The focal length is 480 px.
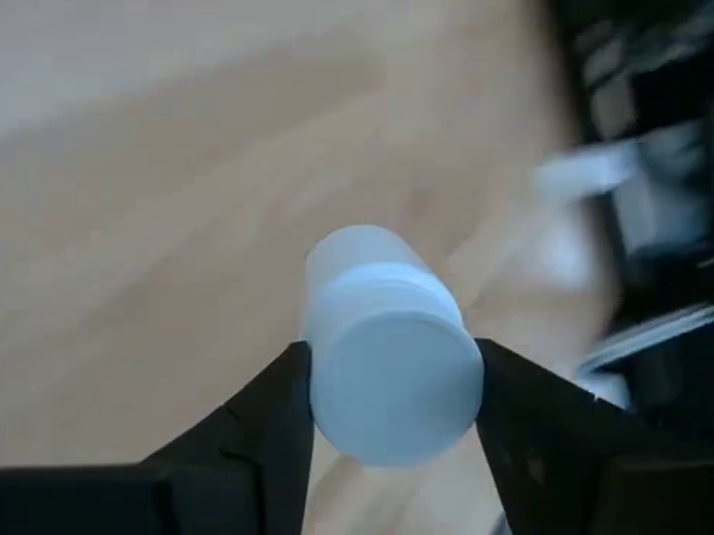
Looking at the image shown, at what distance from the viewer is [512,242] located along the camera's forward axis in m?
0.454

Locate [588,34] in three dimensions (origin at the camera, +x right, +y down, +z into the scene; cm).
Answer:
(24.6, -24.8, 51.9)

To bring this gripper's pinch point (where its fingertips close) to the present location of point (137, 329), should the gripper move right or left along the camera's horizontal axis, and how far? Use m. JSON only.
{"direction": "left", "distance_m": 0.108}

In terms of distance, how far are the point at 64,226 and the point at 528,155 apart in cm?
41.7

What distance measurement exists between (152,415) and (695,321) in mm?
601

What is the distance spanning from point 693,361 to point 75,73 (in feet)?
2.765

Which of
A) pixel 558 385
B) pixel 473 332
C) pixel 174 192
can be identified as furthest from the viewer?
pixel 473 332

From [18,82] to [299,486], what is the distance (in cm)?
20.0

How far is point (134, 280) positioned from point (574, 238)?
1.585 feet

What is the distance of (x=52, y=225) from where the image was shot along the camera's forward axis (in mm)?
196

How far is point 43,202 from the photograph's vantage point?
193 mm

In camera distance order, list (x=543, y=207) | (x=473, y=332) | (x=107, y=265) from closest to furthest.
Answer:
(x=107, y=265) < (x=473, y=332) < (x=543, y=207)

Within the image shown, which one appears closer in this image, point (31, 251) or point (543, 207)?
point (31, 251)

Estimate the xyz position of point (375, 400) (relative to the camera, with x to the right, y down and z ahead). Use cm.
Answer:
(0.4, 2.6, 9.2)

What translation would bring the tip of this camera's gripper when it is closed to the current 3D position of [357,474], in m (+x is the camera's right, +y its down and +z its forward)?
(-0.007, 0.114, 0.200)

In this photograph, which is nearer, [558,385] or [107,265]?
[558,385]

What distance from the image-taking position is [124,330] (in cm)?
21.4

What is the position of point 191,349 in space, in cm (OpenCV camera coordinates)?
(-8.2, 4.1, 23.5)

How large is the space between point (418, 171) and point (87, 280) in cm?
23.9

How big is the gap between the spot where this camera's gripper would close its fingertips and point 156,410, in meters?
0.159

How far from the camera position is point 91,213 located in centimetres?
20.6

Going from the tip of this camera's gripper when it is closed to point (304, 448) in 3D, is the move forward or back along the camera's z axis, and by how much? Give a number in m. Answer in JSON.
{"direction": "back", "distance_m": 0.023}

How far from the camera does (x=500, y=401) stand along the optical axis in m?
0.086

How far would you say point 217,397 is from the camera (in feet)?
0.800

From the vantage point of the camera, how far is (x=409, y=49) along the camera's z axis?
0.359 metres

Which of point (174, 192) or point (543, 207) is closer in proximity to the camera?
point (174, 192)

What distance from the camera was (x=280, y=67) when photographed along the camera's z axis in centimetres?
27.8
